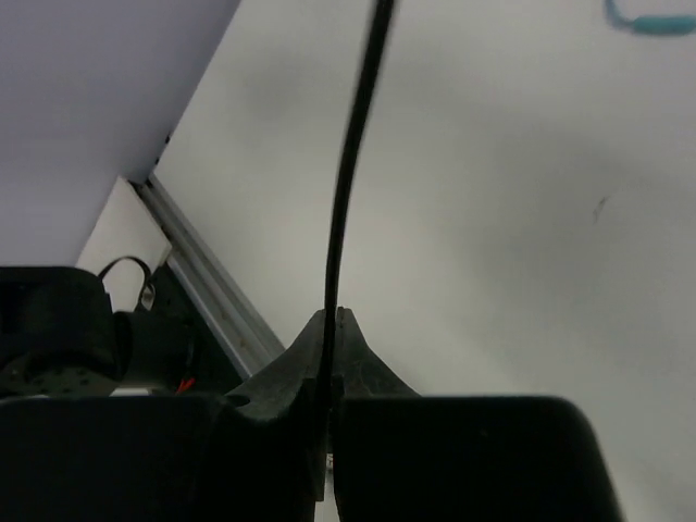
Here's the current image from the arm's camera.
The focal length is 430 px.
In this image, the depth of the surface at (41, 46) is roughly 17 inches.
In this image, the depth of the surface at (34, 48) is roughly 17 inches.
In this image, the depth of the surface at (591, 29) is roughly 9 inches.
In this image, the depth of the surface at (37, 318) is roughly 10 inches.
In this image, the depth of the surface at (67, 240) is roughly 22 inches.
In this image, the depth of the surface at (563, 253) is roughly 8 inches.
